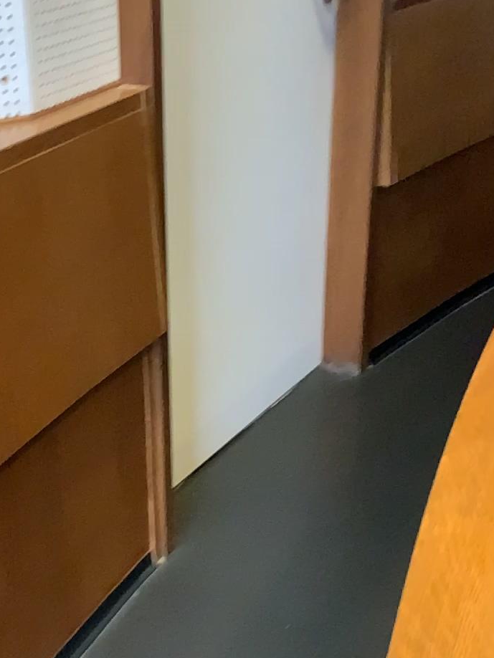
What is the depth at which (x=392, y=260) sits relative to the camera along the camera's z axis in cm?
296

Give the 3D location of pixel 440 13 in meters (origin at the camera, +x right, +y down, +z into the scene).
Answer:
(0.46, -0.75, 2.84)

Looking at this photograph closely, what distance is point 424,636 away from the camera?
0.78 metres

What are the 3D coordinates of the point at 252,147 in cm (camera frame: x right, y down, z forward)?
(1, -37, 240)

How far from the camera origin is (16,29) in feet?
5.16

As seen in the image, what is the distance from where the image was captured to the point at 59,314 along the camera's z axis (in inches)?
64.9

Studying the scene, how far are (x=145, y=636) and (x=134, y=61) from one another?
0.95 meters

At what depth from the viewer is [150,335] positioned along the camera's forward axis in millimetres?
1958

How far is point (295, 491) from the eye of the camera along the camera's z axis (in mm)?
2370

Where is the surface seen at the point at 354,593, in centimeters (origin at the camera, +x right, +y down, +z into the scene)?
(19, 48, 207)

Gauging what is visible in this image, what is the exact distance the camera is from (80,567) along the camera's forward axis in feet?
6.22

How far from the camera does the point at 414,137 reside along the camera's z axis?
112 inches

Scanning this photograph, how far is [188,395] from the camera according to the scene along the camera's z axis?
7.36ft
